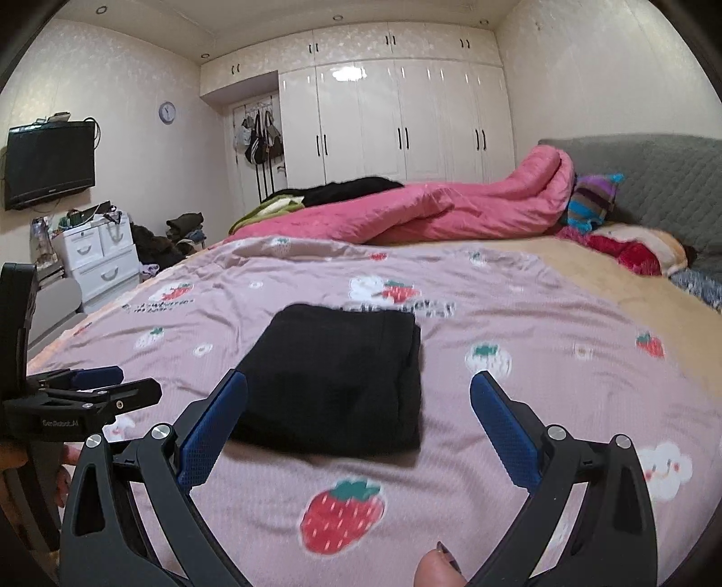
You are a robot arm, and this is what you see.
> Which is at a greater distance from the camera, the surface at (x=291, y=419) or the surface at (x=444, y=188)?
The surface at (x=444, y=188)
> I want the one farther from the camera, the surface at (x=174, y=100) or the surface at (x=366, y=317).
The surface at (x=174, y=100)
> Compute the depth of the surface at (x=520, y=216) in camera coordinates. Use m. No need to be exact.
1.01 meters
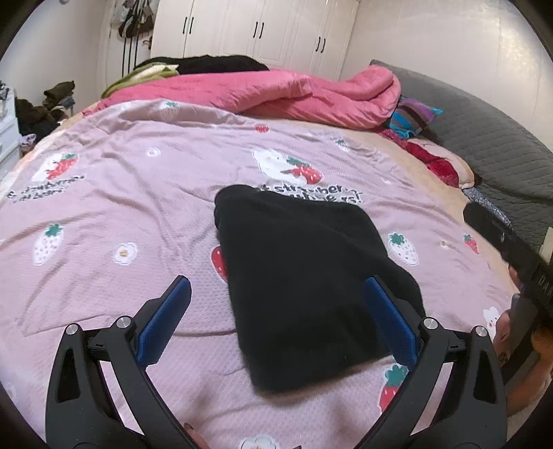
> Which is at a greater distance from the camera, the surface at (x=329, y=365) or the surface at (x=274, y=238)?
The surface at (x=274, y=238)
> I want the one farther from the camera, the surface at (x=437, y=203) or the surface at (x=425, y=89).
The surface at (x=425, y=89)
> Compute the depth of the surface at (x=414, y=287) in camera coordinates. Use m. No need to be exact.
0.18 meters
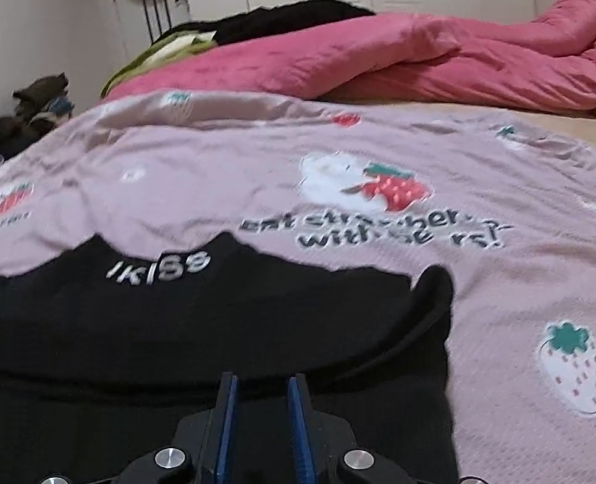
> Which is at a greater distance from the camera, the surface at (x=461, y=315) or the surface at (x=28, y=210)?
The surface at (x=28, y=210)
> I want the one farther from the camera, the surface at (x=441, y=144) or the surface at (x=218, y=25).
The surface at (x=218, y=25)
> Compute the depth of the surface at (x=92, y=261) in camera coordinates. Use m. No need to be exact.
0.30 meters
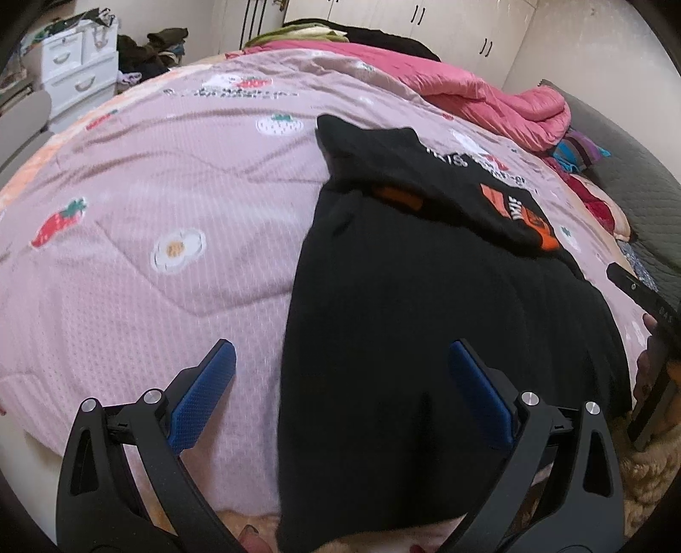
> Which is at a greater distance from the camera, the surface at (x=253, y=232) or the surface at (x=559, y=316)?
The surface at (x=559, y=316)
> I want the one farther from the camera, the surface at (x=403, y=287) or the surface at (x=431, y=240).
The surface at (x=431, y=240)
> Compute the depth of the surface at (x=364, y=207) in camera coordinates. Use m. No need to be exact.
0.21 meters
